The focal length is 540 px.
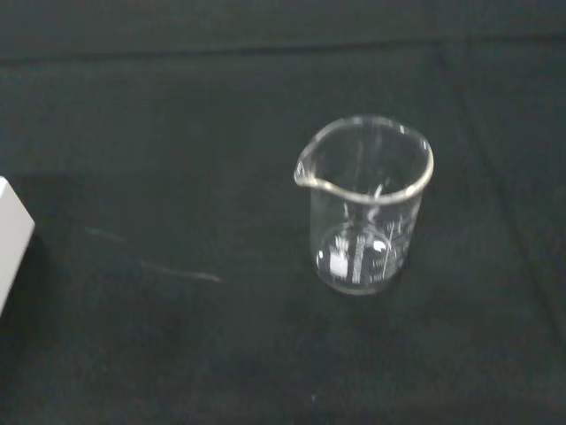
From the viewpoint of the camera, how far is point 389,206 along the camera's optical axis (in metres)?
0.30

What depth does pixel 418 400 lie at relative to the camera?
12.03 inches

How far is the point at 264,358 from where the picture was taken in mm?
325

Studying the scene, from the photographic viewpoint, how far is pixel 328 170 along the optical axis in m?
0.34

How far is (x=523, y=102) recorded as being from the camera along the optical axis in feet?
1.53

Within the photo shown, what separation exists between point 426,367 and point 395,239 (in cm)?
7.7

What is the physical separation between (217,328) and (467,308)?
157mm

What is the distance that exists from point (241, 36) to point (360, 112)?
161 millimetres

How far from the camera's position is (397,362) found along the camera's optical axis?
0.32 m

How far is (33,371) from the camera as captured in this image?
32.6cm

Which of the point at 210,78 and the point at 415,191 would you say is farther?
the point at 210,78

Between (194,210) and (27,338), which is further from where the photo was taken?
(194,210)

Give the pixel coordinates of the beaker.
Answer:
[365,205]

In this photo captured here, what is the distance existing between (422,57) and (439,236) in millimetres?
211

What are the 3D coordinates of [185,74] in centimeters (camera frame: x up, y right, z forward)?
(13.0, -9.4, 50.8)

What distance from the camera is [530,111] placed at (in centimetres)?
45.8

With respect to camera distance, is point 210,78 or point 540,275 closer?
point 540,275

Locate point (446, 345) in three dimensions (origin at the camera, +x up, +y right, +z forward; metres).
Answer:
(-0.080, 0.096, 0.326)
